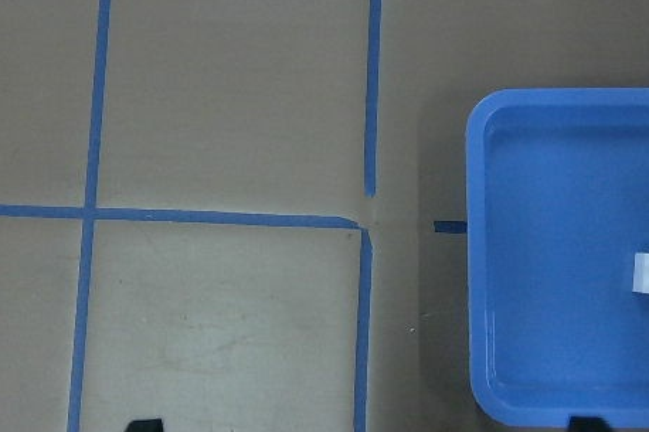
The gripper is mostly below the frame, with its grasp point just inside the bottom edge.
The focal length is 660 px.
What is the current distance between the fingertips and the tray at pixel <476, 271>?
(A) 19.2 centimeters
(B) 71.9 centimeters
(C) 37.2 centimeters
C

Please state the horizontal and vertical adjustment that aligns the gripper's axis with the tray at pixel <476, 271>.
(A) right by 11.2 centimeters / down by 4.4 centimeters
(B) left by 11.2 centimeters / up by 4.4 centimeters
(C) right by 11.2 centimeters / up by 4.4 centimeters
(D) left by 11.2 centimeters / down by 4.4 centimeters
A

